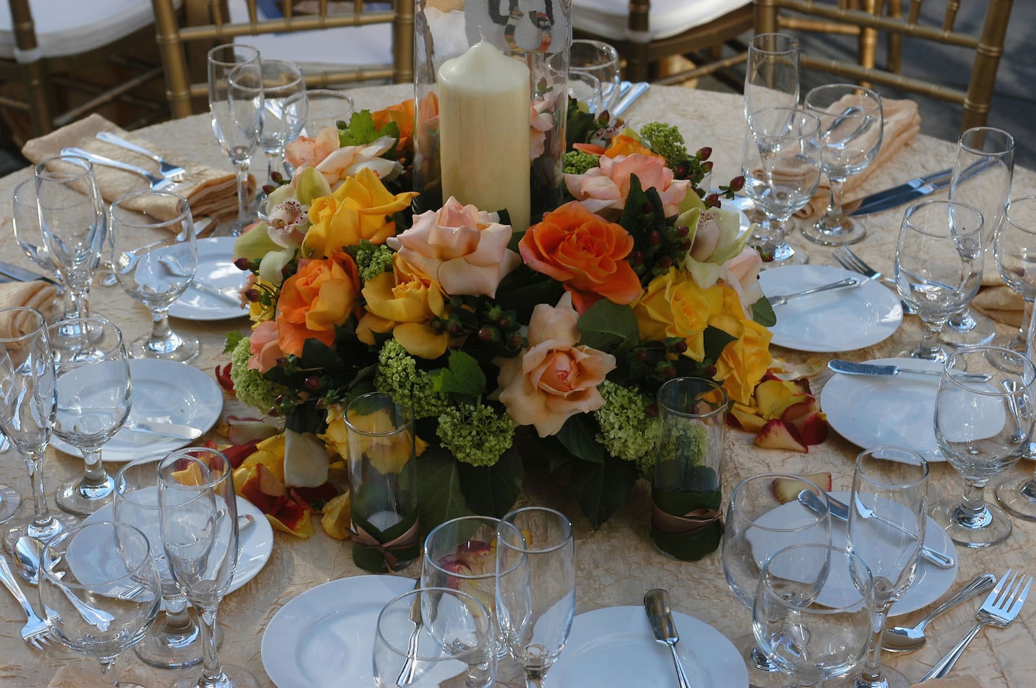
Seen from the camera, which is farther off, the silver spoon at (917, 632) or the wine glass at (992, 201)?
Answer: the wine glass
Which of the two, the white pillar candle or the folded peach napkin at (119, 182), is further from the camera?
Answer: the folded peach napkin
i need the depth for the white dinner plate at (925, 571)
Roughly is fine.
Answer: roughly 1.3m
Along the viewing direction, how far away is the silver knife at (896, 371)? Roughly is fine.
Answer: roughly 1.5m
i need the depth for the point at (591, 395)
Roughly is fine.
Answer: roughly 1.2m
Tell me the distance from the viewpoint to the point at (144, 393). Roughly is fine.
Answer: roughly 1.4m
